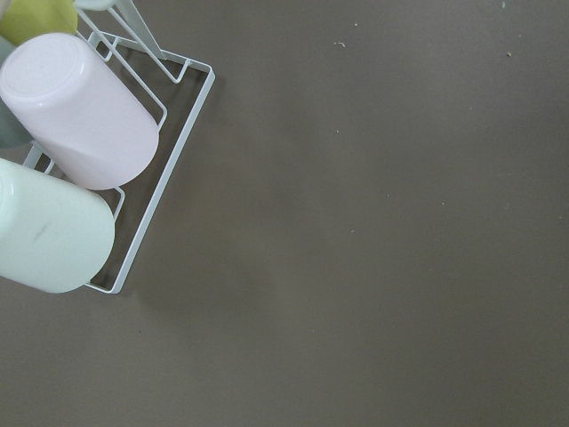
Query: What's the camera depth reading for point (x=404, y=130)?
a: 148.7cm
b: 75.8cm
c: 38.6cm
d: 19.7cm
Result: c: 38.6cm
Query: Which is nearer to the camera, would you say: point (x=484, y=66) or point (x=532, y=385)?
a: point (x=484, y=66)
b: point (x=532, y=385)
Result: b: point (x=532, y=385)
Query: What is the depth value of point (x=367, y=388)?
a: 16.6cm
b: 34.0cm
c: 69.9cm
d: 8.1cm
Result: b: 34.0cm
